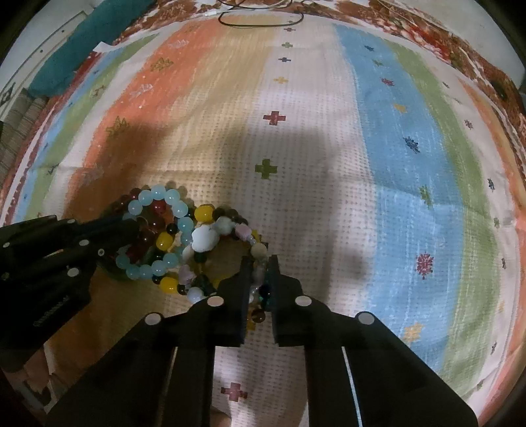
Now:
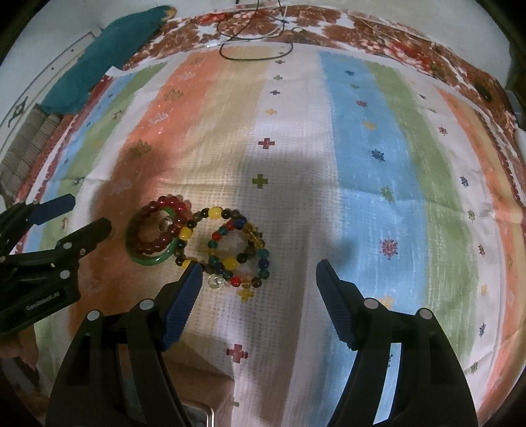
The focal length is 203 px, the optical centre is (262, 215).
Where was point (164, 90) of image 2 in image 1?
[152, 60]
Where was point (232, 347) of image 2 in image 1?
[228, 386]
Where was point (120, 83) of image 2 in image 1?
[108, 58]
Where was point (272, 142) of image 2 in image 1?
[282, 117]
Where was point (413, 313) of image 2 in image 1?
[439, 339]
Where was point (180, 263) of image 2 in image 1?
[158, 282]
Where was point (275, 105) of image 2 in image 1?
[286, 73]
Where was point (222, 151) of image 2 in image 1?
[215, 127]
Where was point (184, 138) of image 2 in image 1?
[168, 112]
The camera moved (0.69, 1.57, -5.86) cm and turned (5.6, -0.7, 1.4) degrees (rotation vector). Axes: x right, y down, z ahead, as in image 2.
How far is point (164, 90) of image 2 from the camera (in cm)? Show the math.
Match in image 1: (152, 60)
Lens distortion: too large to triangulate
Estimated depth ≈ 30.8 cm
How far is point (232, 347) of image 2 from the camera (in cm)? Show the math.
Match in image 1: (228, 386)
Lens distortion: too large to triangulate
Estimated depth ≈ 15.1 cm
